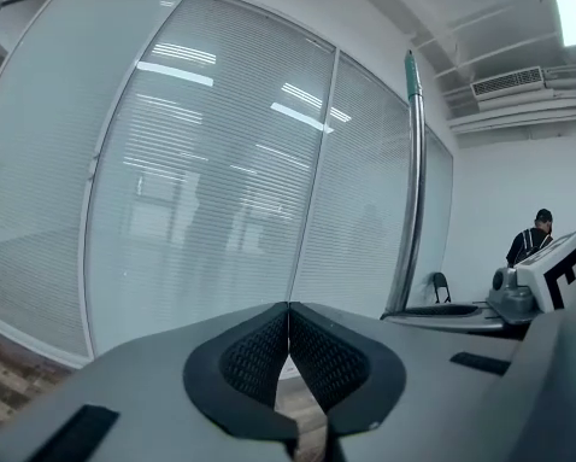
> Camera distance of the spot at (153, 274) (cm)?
Roughly 70.1 centimeters from the viewpoint.
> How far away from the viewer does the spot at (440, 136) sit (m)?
That's 1.584 meters.
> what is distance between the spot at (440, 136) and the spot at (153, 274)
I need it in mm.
About 2836 millimeters.
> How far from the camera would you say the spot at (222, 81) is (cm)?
The spot at (222, 81) sits about 67.9 centimeters away.
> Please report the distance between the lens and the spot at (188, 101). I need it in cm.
About 64.0 centimeters.
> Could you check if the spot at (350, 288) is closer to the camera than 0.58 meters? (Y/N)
N
